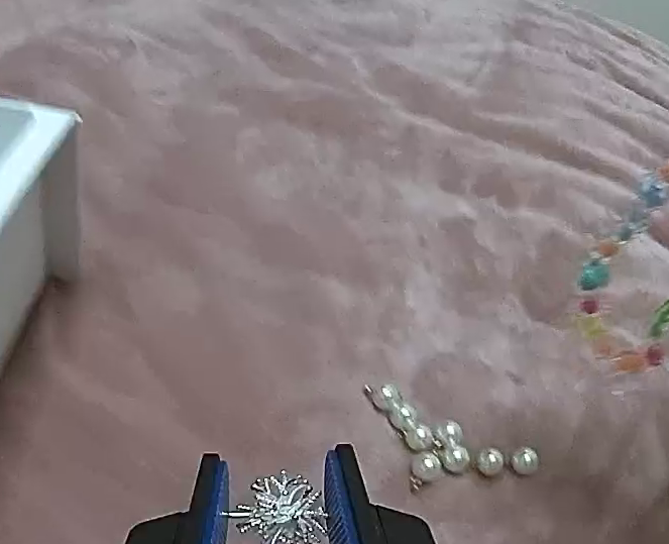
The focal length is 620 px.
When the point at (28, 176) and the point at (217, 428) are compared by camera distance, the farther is the point at (217, 428).
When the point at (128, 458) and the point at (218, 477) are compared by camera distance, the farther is the point at (128, 458).
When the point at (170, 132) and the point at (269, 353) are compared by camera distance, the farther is the point at (170, 132).
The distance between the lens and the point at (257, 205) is 349 mm.
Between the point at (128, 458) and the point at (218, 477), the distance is 139 mm.
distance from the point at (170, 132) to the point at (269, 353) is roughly 185 mm
